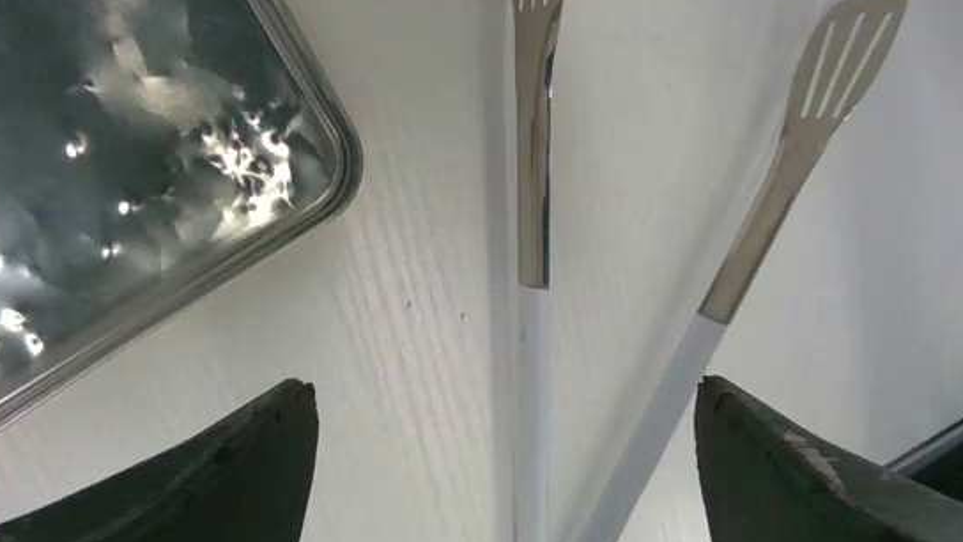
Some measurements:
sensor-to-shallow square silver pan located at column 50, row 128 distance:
21 centimetres
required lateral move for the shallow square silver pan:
left
